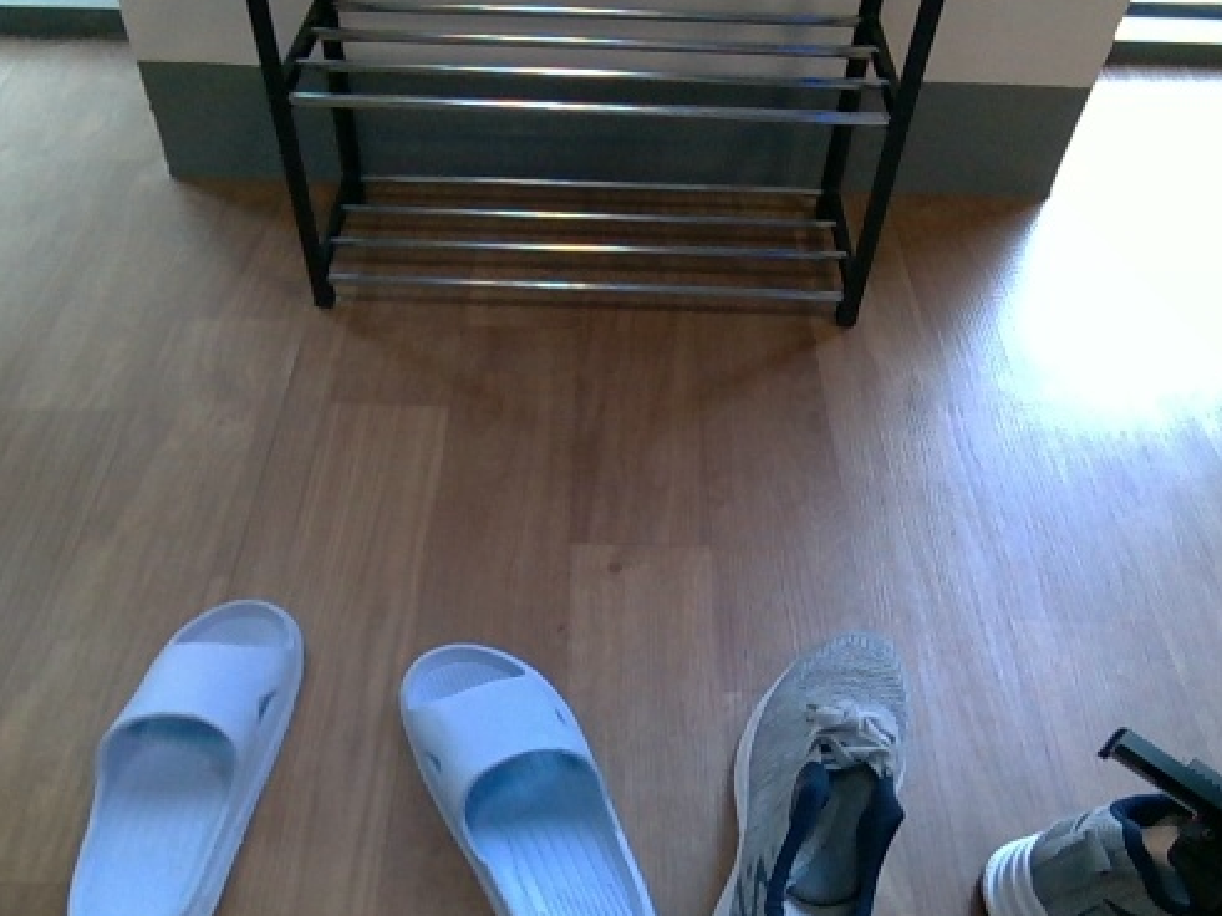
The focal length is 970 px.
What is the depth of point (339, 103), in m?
0.942
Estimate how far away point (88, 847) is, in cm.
57.5
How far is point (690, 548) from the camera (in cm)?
74.7
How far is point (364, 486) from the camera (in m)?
0.774
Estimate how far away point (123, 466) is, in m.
0.797
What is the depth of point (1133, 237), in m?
1.056
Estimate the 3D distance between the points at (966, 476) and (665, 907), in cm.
46.4
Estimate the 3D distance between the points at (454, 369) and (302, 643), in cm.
30.4
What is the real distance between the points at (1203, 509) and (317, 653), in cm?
72.0
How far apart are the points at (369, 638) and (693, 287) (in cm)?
50.3
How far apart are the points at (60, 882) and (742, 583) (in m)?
0.490
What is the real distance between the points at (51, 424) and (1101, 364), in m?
0.945
